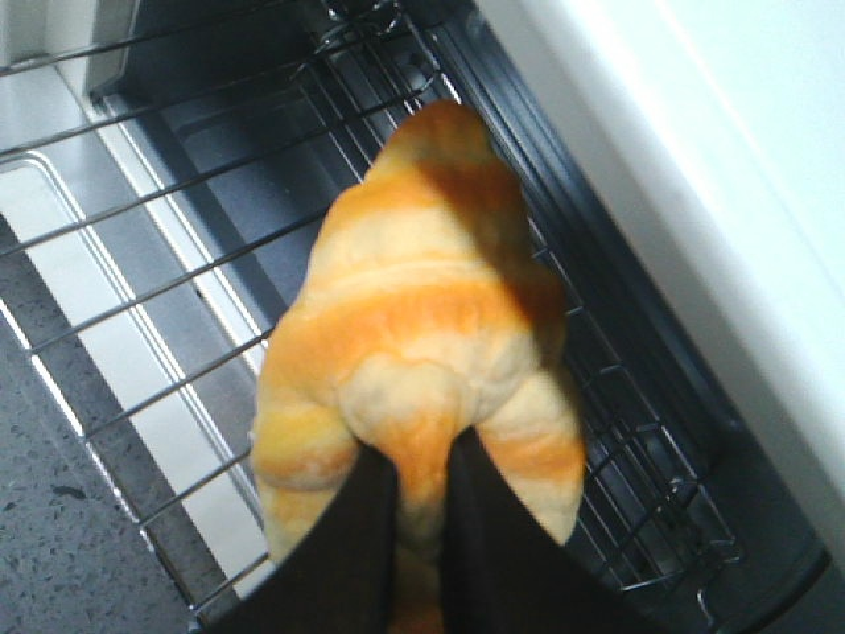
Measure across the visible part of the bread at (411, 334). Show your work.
Actual size: about 6.0 cm
Edges: (267, 353), (562, 315)
Size in pixels = sqrt((562 - 267)^2 + (353 - 315)^2) = 297 px
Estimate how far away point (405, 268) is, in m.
0.121
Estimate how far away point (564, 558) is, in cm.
7.7
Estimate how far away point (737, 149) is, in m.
0.084
